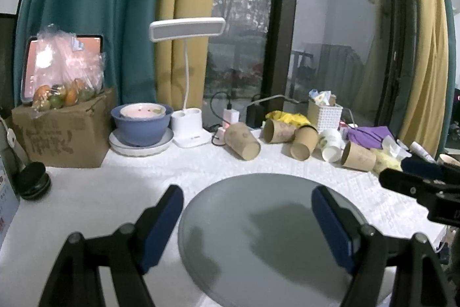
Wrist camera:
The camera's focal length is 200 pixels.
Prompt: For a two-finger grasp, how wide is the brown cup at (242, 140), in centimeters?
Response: 6.5 cm

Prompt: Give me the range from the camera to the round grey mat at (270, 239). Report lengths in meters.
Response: 0.263 m

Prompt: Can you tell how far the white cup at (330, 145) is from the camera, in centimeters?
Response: 49.7 cm

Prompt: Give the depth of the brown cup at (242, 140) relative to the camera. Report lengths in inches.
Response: 18.8 in

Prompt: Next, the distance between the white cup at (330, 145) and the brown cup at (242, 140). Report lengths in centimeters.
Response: 23.2 cm

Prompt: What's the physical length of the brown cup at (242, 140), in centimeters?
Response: 10.0 cm

